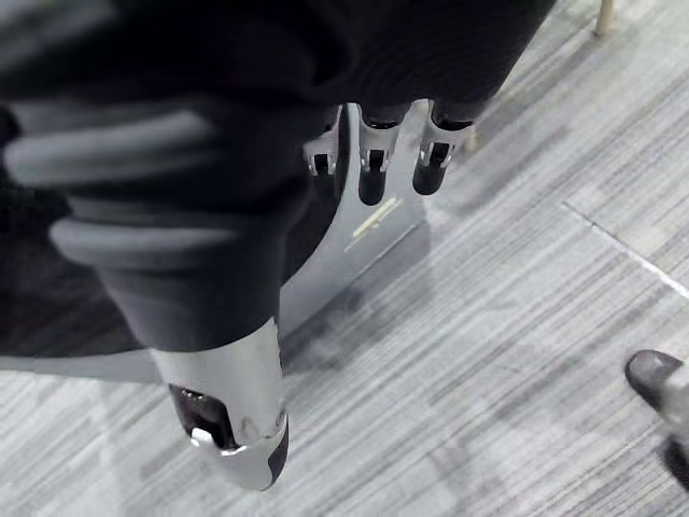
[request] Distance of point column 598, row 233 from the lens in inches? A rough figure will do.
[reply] 21 inches
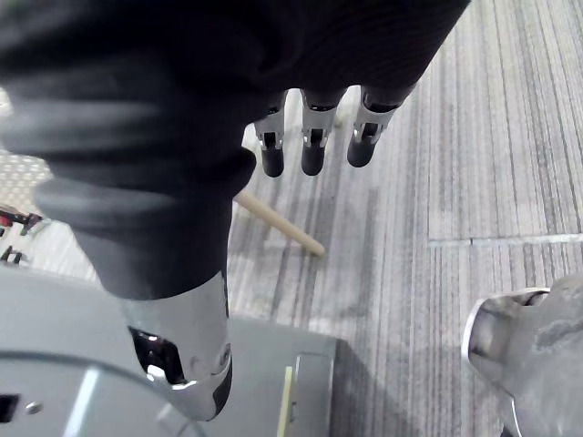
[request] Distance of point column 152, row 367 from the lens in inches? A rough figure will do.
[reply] 3 inches
